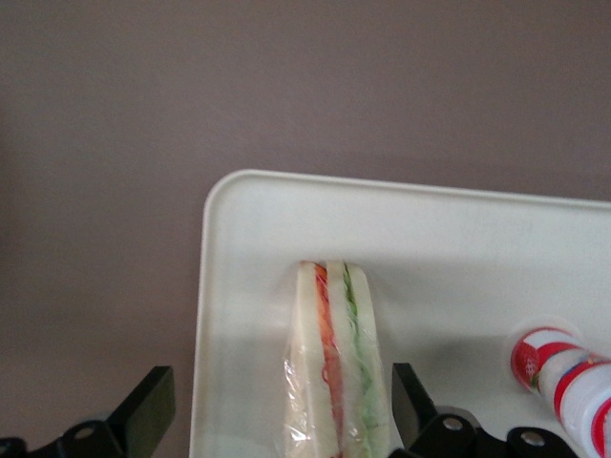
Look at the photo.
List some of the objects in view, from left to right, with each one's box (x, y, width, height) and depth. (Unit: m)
- white plastic tray: [190, 171, 421, 287], 0.266 m
- wrapped sandwich: [284, 261, 106, 197], 0.196 m
- red and white bottle: [511, 327, 100, 131], 0.230 m

